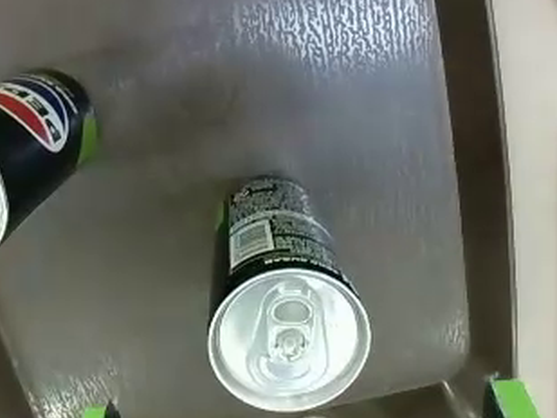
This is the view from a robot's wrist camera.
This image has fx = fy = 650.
Range to the brown handled tray near <327, 40>?
Answer: Approximately 290 millimetres.
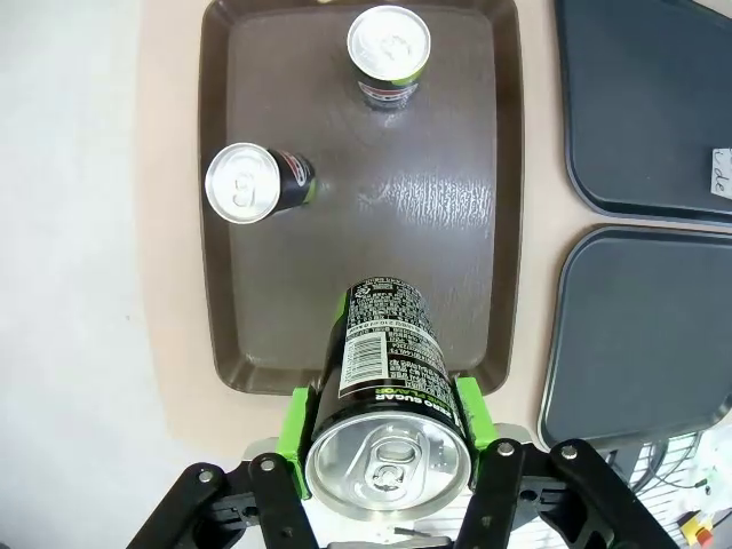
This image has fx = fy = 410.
Range to the can near <383, 342>?
Answer: Approximately 142 millimetres.
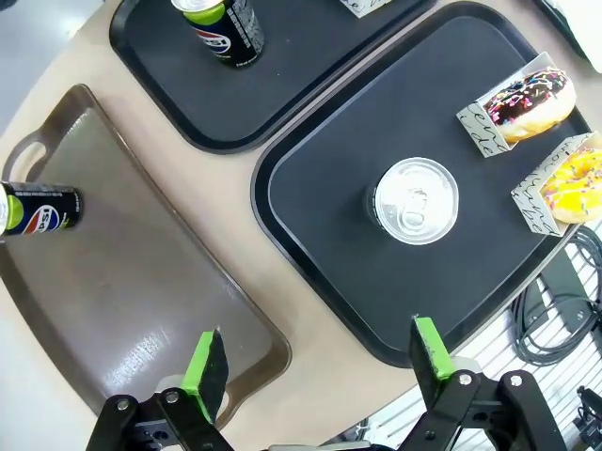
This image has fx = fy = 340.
Range to the spot at <117, 372>?
Answer: Approximately 352 millimetres.
